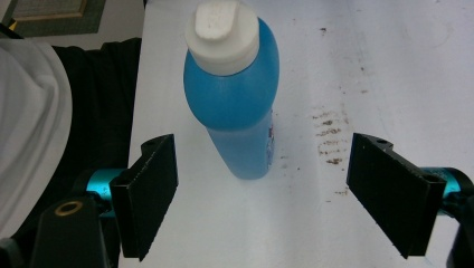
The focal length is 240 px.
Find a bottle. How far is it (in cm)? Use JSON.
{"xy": [233, 64], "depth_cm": 10.6}
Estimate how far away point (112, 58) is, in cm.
38.6
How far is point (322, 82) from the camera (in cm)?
29.9
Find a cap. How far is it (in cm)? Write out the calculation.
Pixel: (221, 36)
Edge pixels: (186, 37), (258, 37)
Apparent span = 258 - 186 = 72 px
Physical span ~ 3.1 cm
Depth = focal length * physical span / apparent span = 240 * 3.1 / 72 = 10.3 cm
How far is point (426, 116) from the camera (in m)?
0.270
